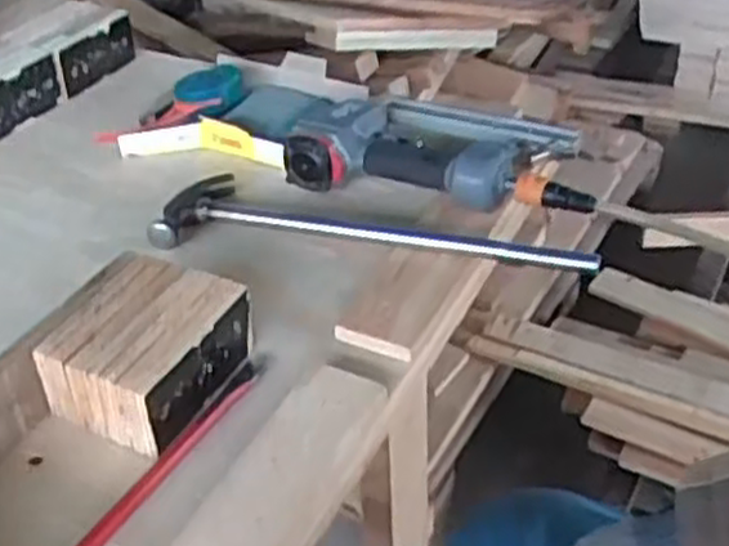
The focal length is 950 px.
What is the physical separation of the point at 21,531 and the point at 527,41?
1694mm

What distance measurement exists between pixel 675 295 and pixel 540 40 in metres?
0.83

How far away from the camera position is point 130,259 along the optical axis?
68.0 cm

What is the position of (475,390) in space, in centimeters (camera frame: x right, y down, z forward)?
(14.9, 15.7, 128.2)

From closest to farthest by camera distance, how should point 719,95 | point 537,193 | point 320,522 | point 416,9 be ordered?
point 320,522, point 537,193, point 416,9, point 719,95

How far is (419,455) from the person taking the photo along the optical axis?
45.08 inches

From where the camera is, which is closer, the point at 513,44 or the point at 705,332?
the point at 705,332

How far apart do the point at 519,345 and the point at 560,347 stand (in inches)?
2.23

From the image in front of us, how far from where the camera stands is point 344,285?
0.73 metres

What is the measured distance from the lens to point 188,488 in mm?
588

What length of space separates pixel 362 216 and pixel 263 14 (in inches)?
36.76

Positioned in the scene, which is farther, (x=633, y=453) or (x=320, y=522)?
(x=633, y=453)

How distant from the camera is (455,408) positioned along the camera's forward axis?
1.27m

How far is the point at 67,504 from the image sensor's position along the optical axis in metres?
0.60

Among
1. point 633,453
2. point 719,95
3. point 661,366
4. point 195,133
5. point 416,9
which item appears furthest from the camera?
point 719,95

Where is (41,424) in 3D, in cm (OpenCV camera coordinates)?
(-21.5, 10.0, 63.6)

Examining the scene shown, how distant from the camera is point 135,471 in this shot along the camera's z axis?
614 millimetres

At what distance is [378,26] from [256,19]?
0.973 feet

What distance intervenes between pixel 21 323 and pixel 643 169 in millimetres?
1418

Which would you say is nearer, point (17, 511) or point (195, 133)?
point (17, 511)

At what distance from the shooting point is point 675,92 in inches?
74.25

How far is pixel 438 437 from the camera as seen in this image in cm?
126.0

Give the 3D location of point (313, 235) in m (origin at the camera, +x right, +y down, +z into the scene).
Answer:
(-0.042, -0.031, 0.779)
